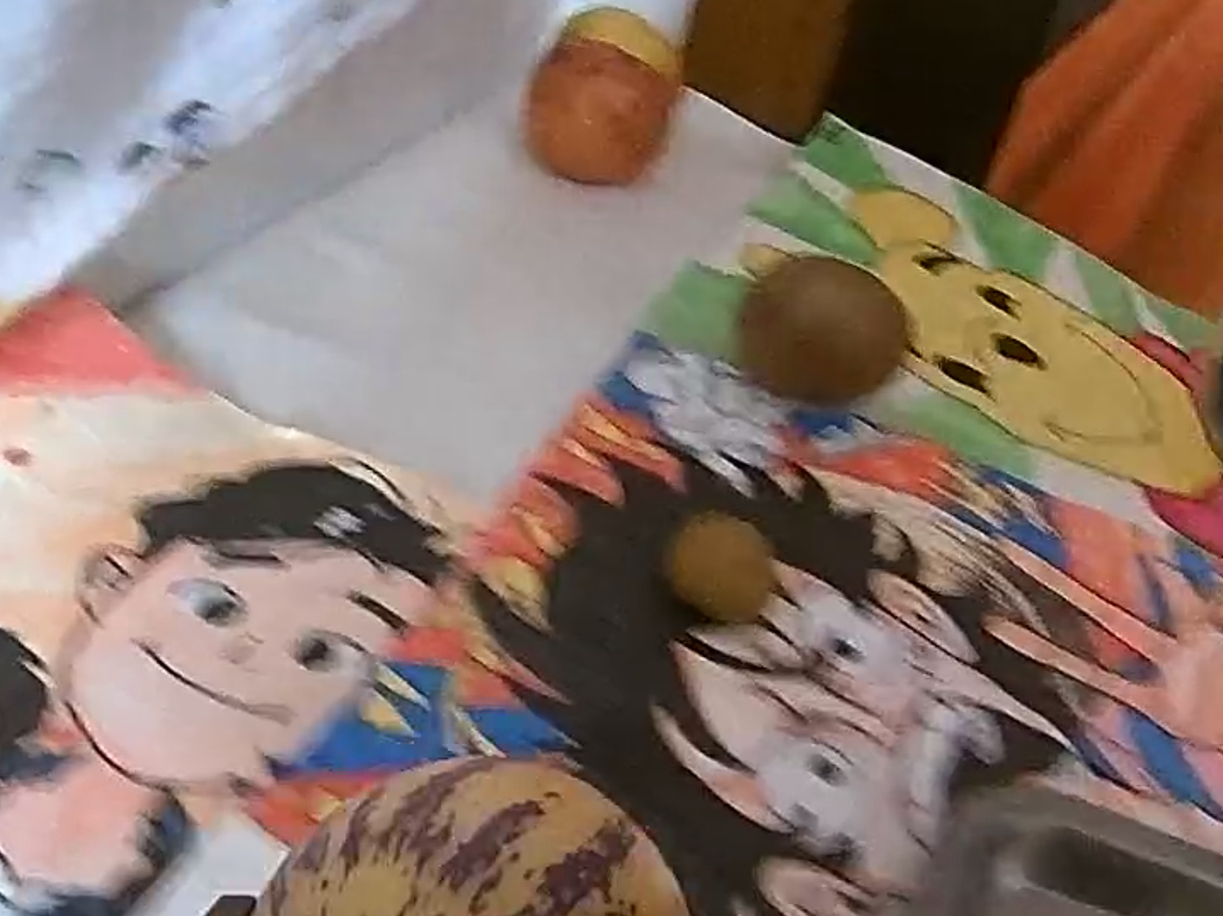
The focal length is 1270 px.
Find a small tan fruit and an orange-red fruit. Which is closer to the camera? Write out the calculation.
Small tan fruit: at (721, 562), depth ≈ 31.9 cm
Orange-red fruit: at (593, 120), depth ≈ 49.2 cm
Comparison: 31.9 < 49.2
Closer: small tan fruit
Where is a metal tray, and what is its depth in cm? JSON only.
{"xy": [1155, 903], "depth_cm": 27.3}
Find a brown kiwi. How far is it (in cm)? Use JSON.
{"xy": [823, 324], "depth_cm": 38.9}
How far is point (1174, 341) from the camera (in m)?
0.525
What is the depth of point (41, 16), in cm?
24.2
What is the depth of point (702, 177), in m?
0.543
